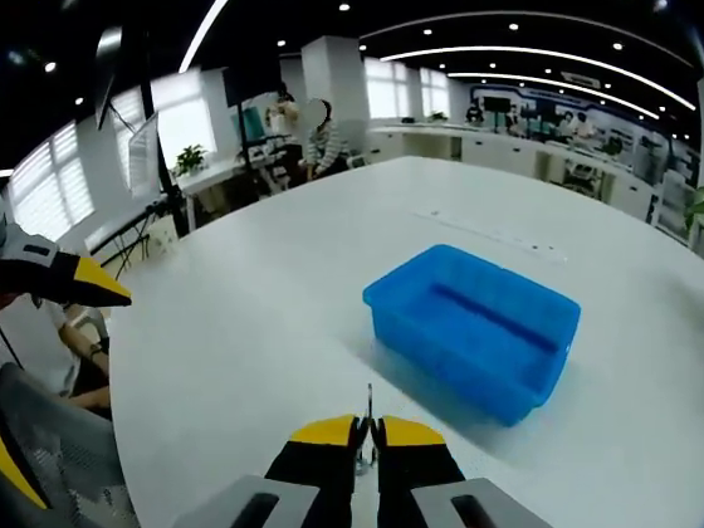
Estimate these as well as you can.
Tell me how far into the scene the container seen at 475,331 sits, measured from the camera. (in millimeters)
234 mm

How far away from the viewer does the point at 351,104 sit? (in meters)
3.670 m

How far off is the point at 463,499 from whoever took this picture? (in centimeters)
4.2 cm

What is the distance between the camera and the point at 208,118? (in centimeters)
326.3 cm

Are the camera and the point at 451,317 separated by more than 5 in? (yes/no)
Yes

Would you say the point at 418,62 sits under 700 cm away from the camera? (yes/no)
Yes

